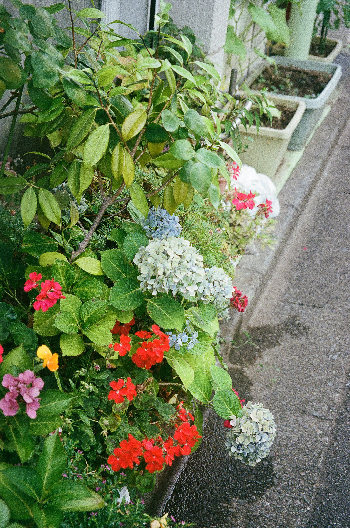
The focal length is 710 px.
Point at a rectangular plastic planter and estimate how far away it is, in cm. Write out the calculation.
Pixel: (310, 103)
Endpoints: (300, 59), (303, 145)
Apparent size = √((303 - 300)² + (145 - 59)²) = 86 px
True size ≈ 37.3 cm
Distance = focal length · true size / apparent size = 710 · 37.3 / 86 = 307.9 cm
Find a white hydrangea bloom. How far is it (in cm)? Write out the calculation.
Pixel: (170, 267)
Endpoints: (133, 259), (204, 274)
Apparent size = √((204 - 133)² + (274 - 259)²) = 73 px
True size ≈ 14.2 cm
Distance = focal length · true size / apparent size = 710 · 14.2 / 73 = 138.1 cm
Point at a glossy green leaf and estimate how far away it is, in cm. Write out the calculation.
Pixel: (28, 206)
Endpoints: (26, 228), (30, 187)
Apparent size = √((30 - 26)² + (228 - 187)²) = 41 px
True size ≈ 8.2 cm
Distance = focal length · true size / apparent size = 710 · 8.2 / 41 = 142.0 cm
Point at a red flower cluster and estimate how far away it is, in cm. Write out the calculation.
Pixel: (151, 348)
Endpoints: (140, 367), (160, 330)
Apparent size = √((160 - 140)² + (367 - 330)²) = 42 px
True size ≈ 8.1 cm
Distance = focal length · true size / apparent size = 710 · 8.1 / 42 = 136.9 cm
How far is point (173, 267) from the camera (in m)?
1.377
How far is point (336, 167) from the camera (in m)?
3.200
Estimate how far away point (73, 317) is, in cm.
137.4
